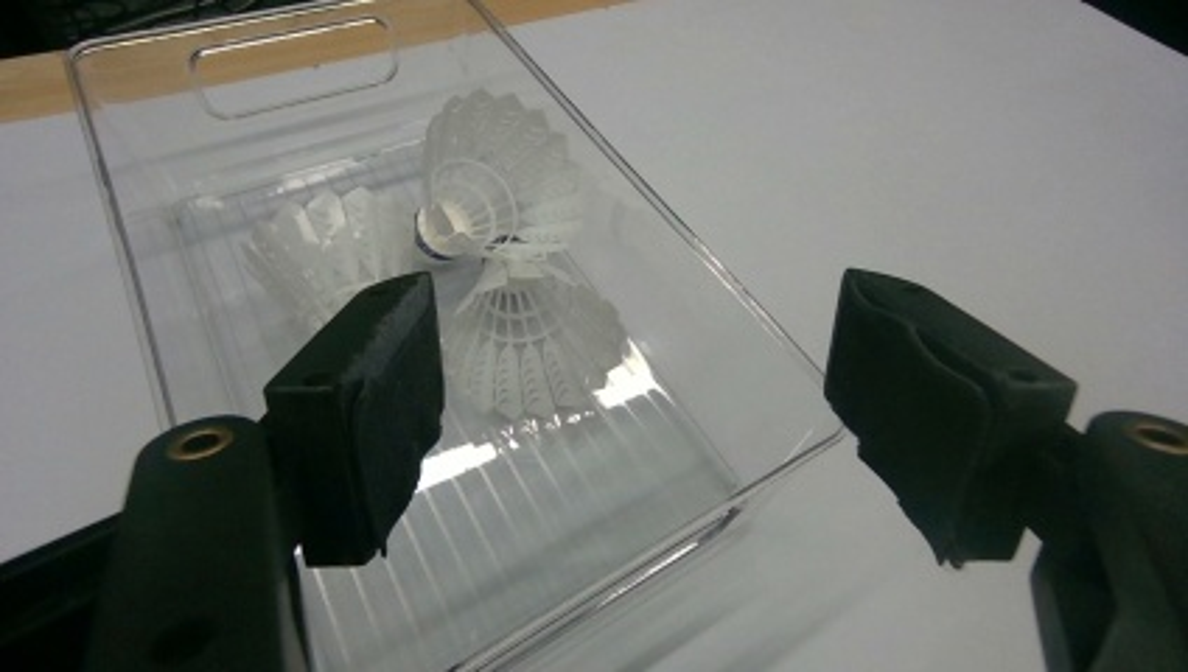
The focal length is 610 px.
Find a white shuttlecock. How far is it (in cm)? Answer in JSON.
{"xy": [500, 211], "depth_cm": 24.9}
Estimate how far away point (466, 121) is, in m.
0.224
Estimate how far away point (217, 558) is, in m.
0.055
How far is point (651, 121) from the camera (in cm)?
36.1
